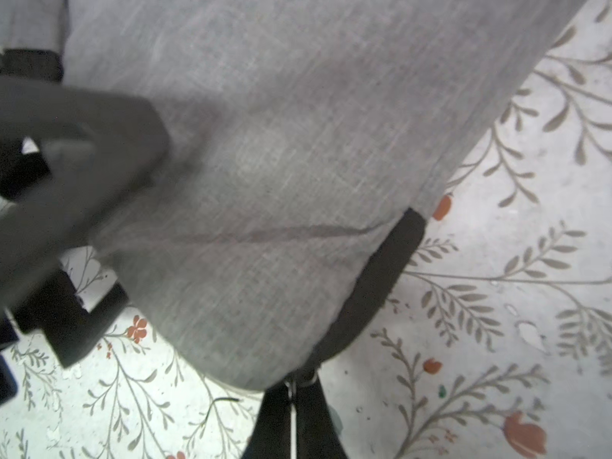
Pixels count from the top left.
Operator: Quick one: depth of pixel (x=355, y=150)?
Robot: 8.9 cm
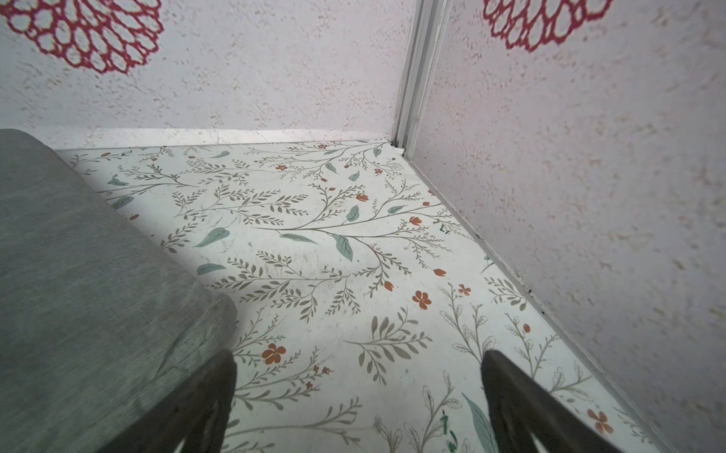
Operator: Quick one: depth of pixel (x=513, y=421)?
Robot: 8.1 cm
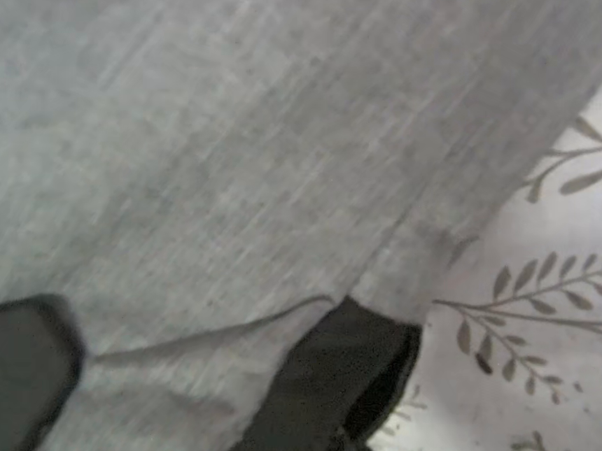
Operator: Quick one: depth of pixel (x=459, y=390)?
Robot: 11.1 cm
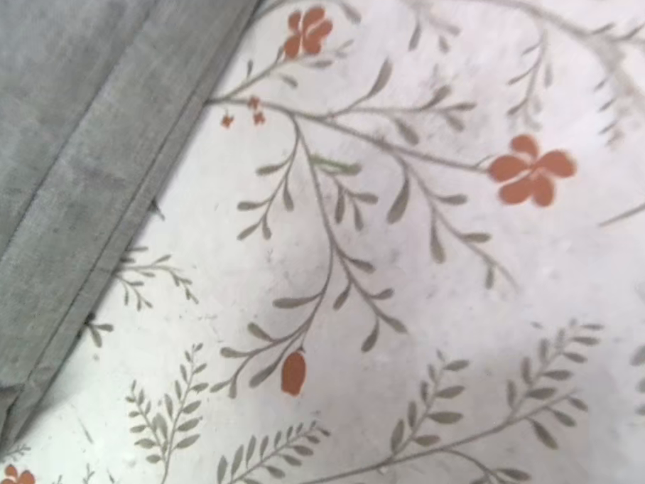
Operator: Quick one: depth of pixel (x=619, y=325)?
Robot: 11.0 cm
